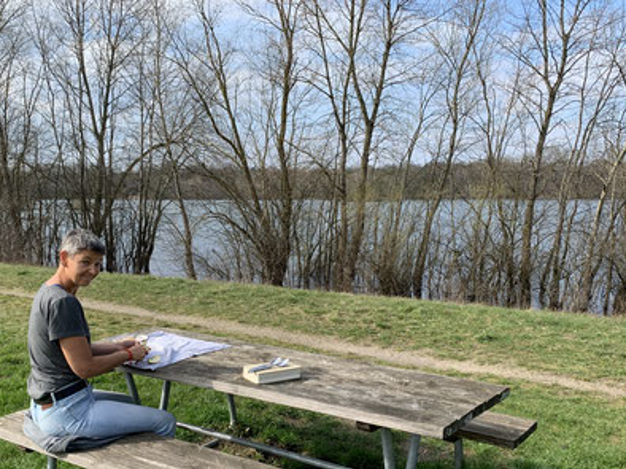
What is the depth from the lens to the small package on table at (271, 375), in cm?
323.7
